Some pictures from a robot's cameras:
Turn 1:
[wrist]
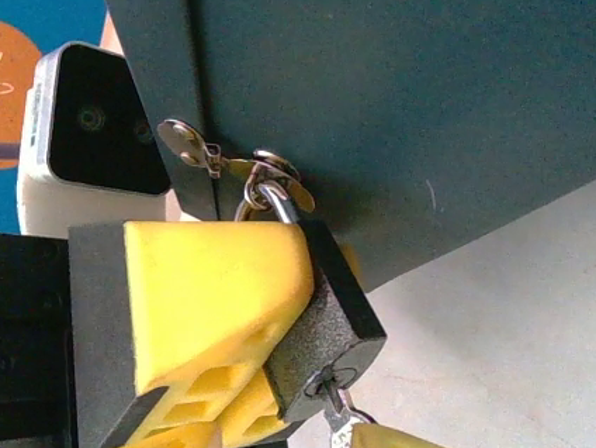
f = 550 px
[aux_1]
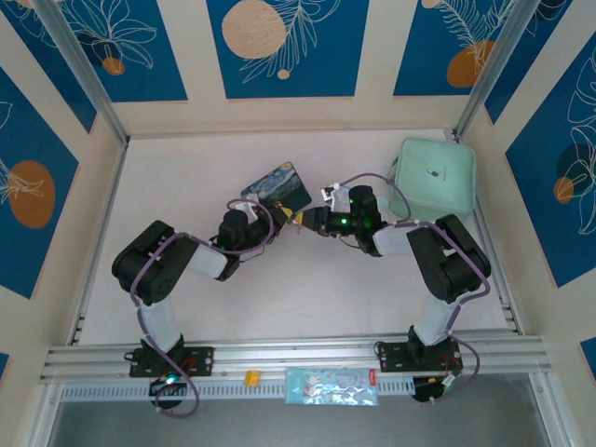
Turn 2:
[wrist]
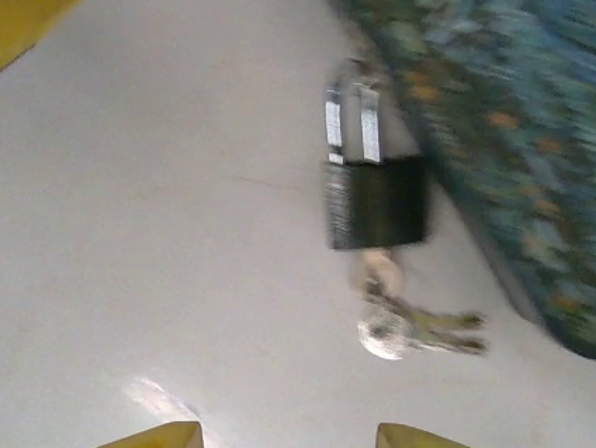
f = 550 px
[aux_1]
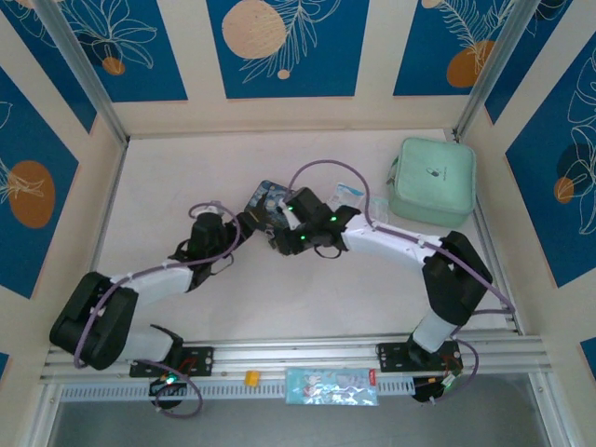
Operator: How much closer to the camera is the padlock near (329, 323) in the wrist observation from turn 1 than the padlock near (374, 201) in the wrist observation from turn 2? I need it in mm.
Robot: 78mm.
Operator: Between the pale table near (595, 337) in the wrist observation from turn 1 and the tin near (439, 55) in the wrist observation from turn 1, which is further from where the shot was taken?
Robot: The pale table.
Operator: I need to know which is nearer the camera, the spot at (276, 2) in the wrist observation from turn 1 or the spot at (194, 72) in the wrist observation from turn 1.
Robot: The spot at (276, 2) in the wrist observation from turn 1.
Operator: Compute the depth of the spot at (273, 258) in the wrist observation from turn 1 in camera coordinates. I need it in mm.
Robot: 103mm.
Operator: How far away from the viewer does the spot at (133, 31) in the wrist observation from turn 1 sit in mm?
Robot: 99mm.
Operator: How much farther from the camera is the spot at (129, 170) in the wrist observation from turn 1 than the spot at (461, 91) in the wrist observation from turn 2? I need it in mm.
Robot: 59mm.
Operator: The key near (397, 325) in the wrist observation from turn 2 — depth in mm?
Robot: 187mm.
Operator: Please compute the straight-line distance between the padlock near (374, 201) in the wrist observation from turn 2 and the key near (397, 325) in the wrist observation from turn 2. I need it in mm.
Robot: 44mm.
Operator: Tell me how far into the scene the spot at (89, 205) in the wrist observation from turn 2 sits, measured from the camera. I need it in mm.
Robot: 223mm.
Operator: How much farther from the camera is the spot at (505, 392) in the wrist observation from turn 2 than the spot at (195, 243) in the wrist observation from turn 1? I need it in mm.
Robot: 73mm.
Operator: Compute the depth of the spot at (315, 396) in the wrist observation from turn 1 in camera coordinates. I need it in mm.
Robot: 108mm.
